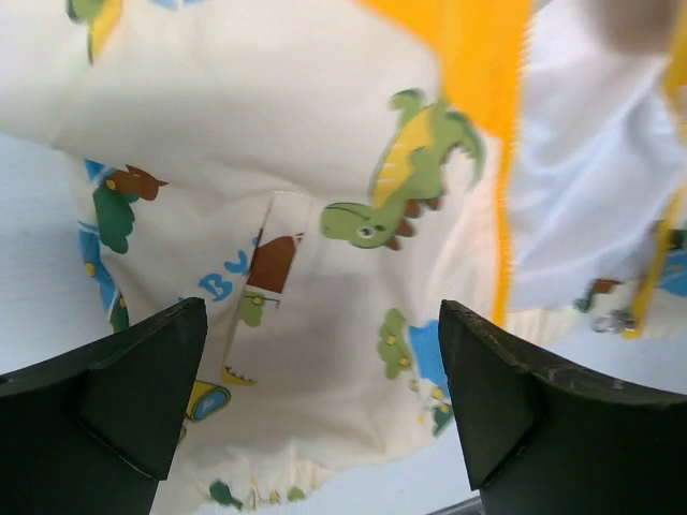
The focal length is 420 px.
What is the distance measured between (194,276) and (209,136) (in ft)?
0.19

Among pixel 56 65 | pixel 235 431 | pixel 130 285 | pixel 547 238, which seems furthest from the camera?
pixel 547 238

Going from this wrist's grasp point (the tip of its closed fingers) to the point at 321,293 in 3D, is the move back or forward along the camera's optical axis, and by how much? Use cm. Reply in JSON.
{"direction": "forward", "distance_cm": 5.7}

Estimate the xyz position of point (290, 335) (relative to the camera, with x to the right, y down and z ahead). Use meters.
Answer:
(-0.022, 0.036, 0.209)

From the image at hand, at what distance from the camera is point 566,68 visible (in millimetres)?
218

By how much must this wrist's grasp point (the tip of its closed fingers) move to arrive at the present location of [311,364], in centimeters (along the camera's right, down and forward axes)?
(-0.7, 3.6, 6.7)

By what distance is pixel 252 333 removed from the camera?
20.1 centimetres

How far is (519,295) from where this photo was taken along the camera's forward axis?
0.836 ft

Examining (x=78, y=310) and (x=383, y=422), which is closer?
(x=78, y=310)

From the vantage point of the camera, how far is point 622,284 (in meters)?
0.31

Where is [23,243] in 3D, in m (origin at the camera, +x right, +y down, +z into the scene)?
(-0.124, -0.007, 0.165)

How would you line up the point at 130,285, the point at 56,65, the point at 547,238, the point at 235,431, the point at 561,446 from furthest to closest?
the point at 547,238 → the point at 235,431 → the point at 130,285 → the point at 56,65 → the point at 561,446

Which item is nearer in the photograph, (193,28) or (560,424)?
(560,424)

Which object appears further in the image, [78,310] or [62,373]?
[78,310]

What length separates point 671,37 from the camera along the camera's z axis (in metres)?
0.21

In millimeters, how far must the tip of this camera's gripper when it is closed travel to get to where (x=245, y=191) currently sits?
67

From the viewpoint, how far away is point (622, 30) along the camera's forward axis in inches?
8.24

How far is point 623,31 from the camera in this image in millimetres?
210

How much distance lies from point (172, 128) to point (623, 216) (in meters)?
0.27

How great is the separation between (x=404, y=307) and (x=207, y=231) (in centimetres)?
10.2

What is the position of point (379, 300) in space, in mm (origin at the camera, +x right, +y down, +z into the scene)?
(22, 20, 212)

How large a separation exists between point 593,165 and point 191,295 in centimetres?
23.7

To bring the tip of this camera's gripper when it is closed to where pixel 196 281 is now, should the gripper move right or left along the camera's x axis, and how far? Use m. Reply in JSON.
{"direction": "left", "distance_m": 0.055}

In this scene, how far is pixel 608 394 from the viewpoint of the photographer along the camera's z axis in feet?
0.22

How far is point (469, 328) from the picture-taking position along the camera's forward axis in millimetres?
114

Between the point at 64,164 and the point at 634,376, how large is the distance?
0.44m

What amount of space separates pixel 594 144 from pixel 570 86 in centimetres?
4.0
